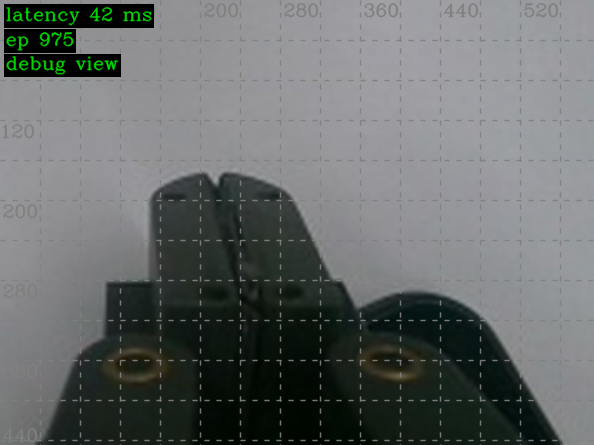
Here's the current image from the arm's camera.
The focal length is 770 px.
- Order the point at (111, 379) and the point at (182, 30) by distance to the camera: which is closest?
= point at (111, 379)
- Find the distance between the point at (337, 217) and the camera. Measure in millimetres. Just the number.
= 133
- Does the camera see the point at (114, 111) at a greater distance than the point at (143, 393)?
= Yes
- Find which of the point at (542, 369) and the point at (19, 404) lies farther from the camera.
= point at (542, 369)
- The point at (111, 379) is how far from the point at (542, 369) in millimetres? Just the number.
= 86
